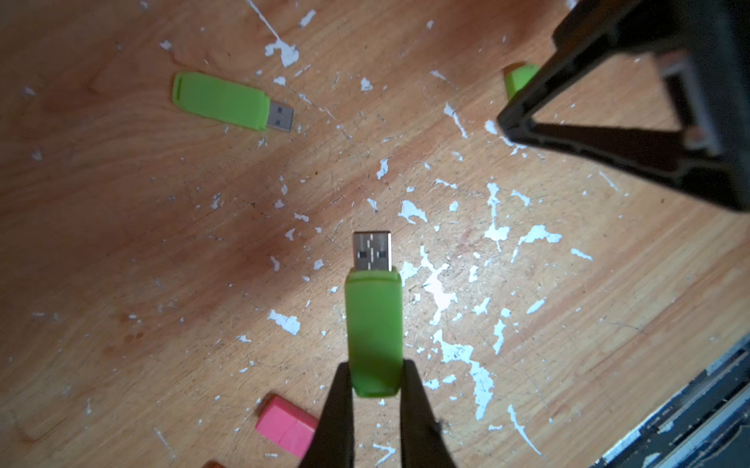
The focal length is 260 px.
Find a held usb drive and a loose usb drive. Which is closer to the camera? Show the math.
Held usb drive: at (375, 324), depth ≈ 8.2 cm
Loose usb drive: at (227, 101), depth ≈ 12.8 cm
Depths: 8.2 < 12.8
Closer: held usb drive
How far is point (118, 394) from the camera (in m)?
0.140
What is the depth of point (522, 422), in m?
0.188
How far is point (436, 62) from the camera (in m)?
0.151
